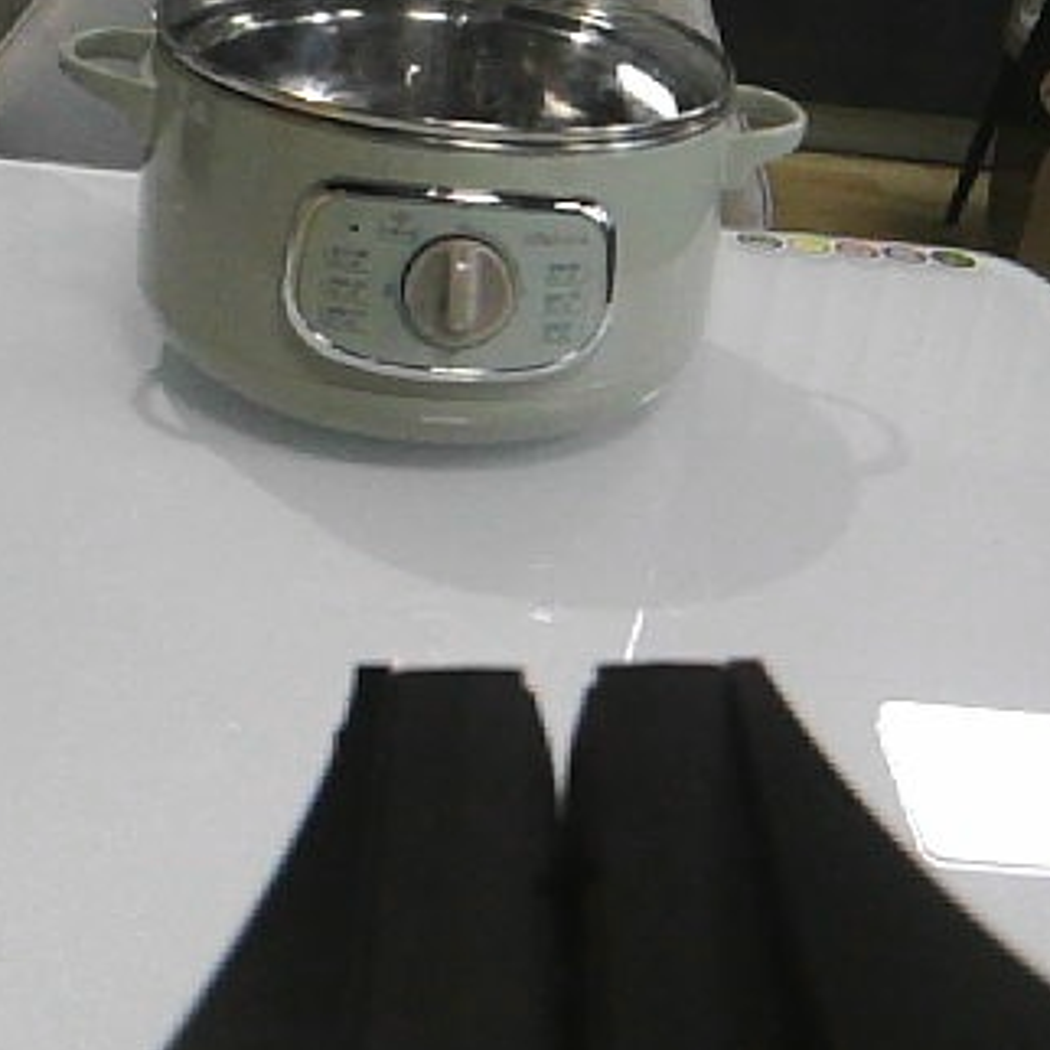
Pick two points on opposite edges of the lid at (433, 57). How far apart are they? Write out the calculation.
Real size ≈ 22.4 cm
Edge pixels: (162, 33), (730, 84)
Size in pixels = √((730 − 162)² + (84 − 33)²) = 570 px
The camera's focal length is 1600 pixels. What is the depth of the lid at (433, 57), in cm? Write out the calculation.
Depth = focal length × real size / size in pixels = 1600 × 22.4 / 570 = 62.9 cm
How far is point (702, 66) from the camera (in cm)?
66.4
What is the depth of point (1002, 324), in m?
0.841
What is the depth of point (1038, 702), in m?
0.546
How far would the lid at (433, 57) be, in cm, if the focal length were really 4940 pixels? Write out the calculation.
Depth = focal length × real size / size in pixels = 4940 × 22.4 / 570 = 194.1 cm
